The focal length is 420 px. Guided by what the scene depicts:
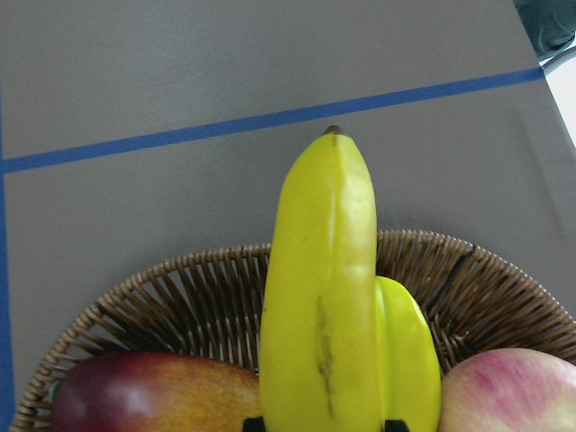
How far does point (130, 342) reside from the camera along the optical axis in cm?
23.4

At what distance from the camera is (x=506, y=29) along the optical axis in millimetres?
326

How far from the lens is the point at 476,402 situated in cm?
17.7

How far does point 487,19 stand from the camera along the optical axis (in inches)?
12.88

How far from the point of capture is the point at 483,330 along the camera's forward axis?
248mm

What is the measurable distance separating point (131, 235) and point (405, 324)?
18.1 cm

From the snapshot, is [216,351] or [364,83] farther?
[364,83]

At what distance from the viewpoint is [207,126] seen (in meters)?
0.295

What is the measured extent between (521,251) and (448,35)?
0.566 feet

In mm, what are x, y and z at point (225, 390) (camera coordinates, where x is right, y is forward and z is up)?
(-30, 198, -84)

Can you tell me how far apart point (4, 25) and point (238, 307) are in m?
0.275

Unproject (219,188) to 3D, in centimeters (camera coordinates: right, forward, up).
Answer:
(-4.7, 28.4, 1.8)

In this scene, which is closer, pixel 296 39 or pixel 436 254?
pixel 436 254

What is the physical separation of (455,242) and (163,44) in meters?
0.248

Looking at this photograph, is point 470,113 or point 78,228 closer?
point 78,228

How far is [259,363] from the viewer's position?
0.476ft

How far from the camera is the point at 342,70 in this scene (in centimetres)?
31.0

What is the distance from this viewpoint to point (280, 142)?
0.294m

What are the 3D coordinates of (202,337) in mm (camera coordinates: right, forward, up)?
(-51, 246, -72)

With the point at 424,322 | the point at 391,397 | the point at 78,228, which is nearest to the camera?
the point at 391,397

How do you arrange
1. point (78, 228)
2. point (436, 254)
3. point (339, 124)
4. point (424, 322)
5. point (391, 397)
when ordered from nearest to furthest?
point (391, 397) → point (424, 322) → point (436, 254) → point (78, 228) → point (339, 124)

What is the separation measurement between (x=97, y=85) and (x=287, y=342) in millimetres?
255

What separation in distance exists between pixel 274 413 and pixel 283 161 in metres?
0.186
